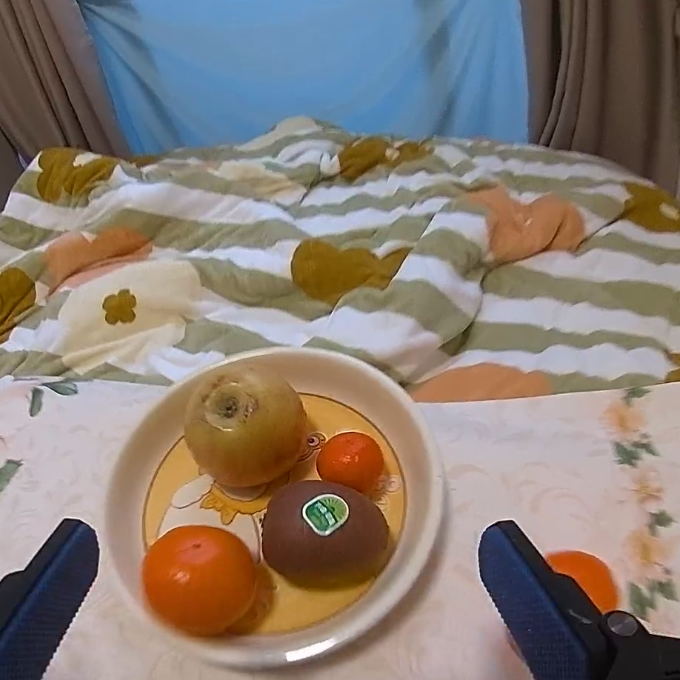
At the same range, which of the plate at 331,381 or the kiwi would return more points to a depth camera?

the plate

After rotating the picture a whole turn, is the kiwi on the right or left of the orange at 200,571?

right

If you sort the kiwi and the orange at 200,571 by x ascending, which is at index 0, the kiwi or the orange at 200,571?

the orange

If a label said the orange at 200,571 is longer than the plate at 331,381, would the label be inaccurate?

yes

